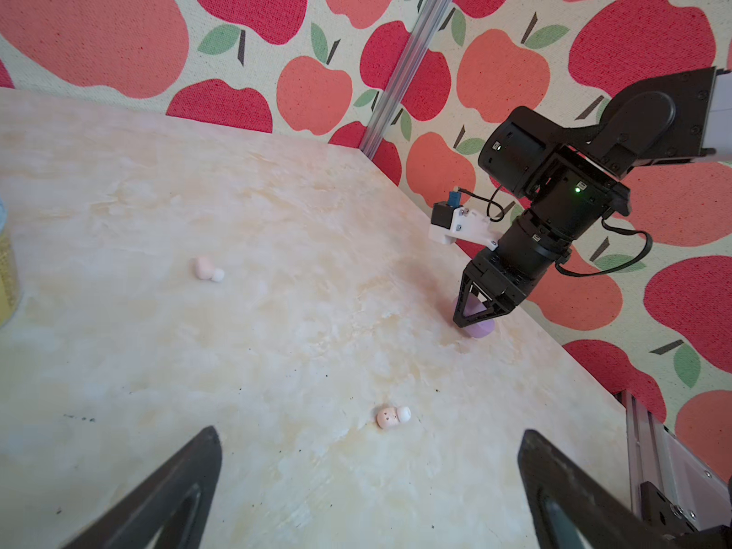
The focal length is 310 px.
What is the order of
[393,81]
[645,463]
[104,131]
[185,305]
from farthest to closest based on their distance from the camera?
[393,81] > [645,463] > [104,131] > [185,305]

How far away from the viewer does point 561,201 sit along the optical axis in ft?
0.867

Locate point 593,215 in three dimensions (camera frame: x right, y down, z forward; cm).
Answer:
(19.0, -4.6, 25.3)

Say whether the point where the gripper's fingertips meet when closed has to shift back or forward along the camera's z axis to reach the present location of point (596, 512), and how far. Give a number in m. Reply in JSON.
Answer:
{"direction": "back", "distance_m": 0.032}

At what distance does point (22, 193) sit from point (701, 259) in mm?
820

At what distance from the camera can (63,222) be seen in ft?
0.803

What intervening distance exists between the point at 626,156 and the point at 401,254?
11.86 inches

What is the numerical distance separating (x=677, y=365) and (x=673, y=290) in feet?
0.391

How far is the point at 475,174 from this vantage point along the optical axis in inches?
25.91

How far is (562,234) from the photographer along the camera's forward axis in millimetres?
270

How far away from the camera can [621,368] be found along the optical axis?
55.5 cm

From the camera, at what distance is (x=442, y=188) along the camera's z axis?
710mm

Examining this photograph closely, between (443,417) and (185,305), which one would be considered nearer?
(185,305)

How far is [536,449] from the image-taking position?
86mm

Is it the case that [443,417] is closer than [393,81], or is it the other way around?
[443,417]

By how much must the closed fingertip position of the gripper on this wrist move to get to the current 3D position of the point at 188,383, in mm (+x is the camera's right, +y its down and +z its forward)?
(-121, 20, 114)

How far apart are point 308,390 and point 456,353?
0.207 meters

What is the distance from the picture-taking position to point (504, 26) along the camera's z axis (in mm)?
578

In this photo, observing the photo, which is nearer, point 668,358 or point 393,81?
point 668,358

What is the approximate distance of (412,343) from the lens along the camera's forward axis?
13.91 inches

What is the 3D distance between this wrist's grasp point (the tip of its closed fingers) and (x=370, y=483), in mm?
159

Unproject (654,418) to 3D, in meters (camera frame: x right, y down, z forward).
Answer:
(0.496, 0.232, 0.527)

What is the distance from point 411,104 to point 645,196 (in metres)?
0.493

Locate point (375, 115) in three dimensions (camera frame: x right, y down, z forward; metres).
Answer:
(0.023, -0.371, 0.756)

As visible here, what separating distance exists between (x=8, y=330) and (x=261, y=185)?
0.950 feet

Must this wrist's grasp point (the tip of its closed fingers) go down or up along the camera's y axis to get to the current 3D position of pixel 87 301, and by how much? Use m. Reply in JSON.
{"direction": "up", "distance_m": 0.031}

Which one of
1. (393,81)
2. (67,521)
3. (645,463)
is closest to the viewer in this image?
(67,521)
